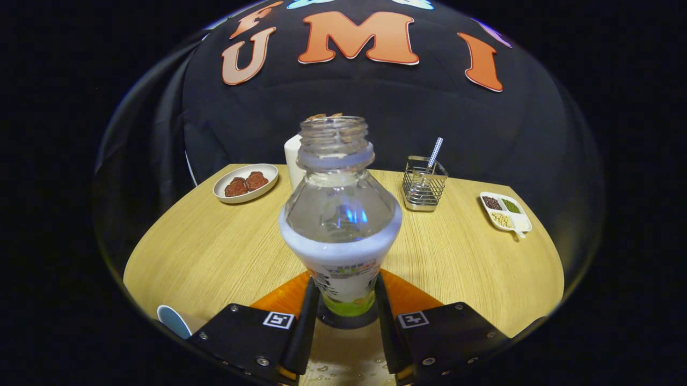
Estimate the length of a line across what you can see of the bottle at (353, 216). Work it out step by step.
True size: about 5.5 cm
Edge pixels: (287, 201), (399, 228)
Apparent size = sqrt((399 - 287)^2 + (228 - 201)^2) = 115 px
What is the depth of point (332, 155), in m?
0.065
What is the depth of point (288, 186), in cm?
42.4
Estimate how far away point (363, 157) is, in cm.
6.9
